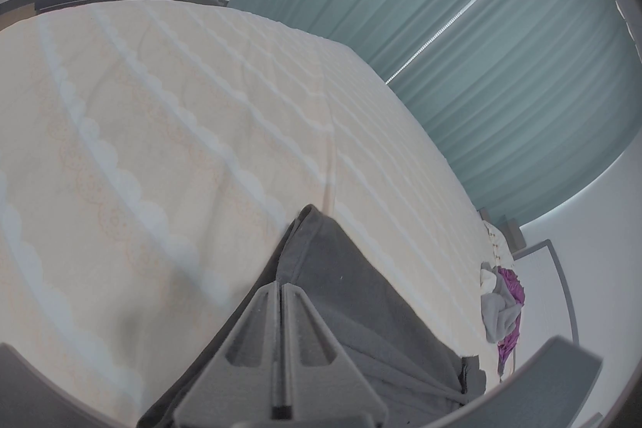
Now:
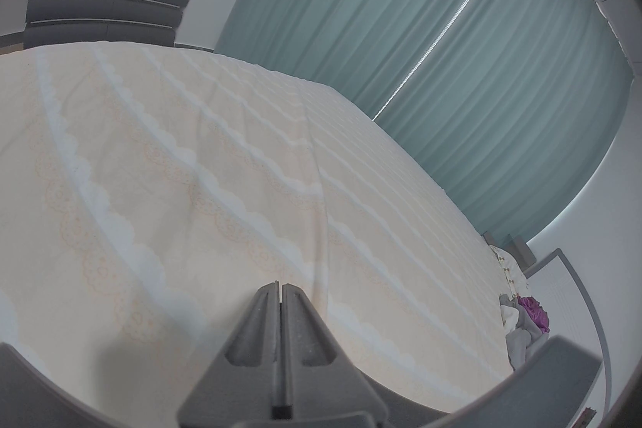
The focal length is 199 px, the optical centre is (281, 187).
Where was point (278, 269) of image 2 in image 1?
[304, 171]
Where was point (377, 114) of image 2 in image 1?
[390, 78]
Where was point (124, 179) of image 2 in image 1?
[204, 106]
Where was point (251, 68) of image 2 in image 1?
[274, 27]
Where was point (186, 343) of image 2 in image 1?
[253, 200]
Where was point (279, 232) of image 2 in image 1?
[304, 151]
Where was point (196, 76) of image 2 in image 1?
[233, 34]
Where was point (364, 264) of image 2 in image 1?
[361, 185]
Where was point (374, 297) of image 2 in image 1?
[366, 207]
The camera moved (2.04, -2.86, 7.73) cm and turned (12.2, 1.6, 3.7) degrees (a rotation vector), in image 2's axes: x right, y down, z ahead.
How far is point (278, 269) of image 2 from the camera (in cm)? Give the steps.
In image 1: (304, 171)
Lens distortion: small
With the camera's turn undone = (304, 171) rotated by (-12.2, -1.6, -3.7) degrees = (299, 212)
Disparity in y = 212 - 269 = -57 px
Pixels from centre = 212 - 187 = 25 px
Depth = (focal length * move down - pixels from centre * move ahead) / disparity = (199 * (-2.86) - 25 * 7.73) / (-57) = (-569.14 - 193.25) / (-57) = -762.39 / (-57) = 13.4 cm
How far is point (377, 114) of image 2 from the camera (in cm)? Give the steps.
In image 1: (390, 78)
Lens distortion: too large to triangulate
Depth by eye ≈ 130.5 cm
